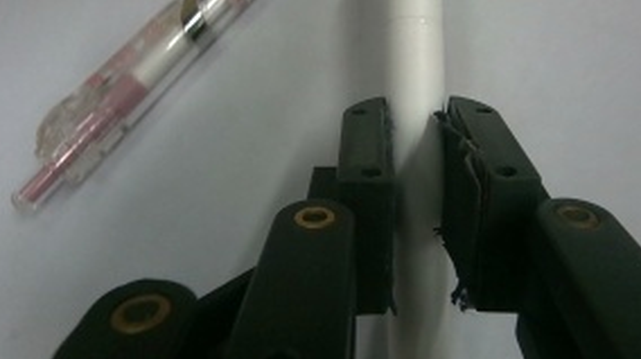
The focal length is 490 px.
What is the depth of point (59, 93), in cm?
12.3
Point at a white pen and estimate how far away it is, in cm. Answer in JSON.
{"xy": [89, 120], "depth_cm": 11.4}
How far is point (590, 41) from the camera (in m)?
0.133
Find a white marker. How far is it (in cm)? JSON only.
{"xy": [414, 7], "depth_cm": 9.8}
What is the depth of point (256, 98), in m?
0.125
